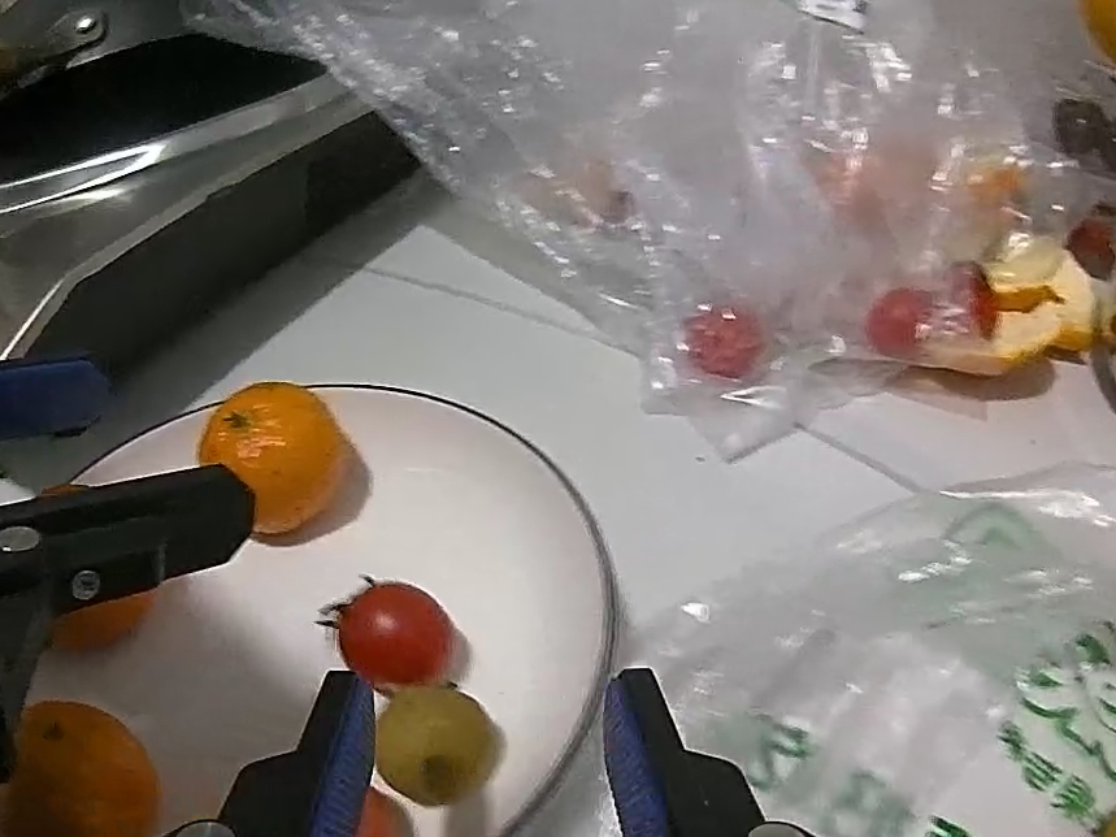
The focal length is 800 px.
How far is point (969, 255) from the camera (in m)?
0.266
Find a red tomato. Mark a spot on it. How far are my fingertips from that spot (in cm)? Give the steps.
Where the fingertips would meet: at (495, 701), depth ≈ 12.9 cm
Red tomato: at (394, 630), depth ≈ 18.5 cm
Ahead = object depth - fingertip depth = 18.5 - 12.9 = 5.6 cm
Right of the fingertips ≈ -2.3 cm
Down from the fingertips ≈ -0.1 cm
Distance = sqrt(ahead^2 + right^2 + down^2) = sqrt(5.6^2 + (-2.3)^2 + (-0.1)^2) = 6.1 cm
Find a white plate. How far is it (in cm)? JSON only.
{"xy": [451, 507], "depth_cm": 23.4}
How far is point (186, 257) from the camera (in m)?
0.311
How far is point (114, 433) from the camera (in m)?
0.303
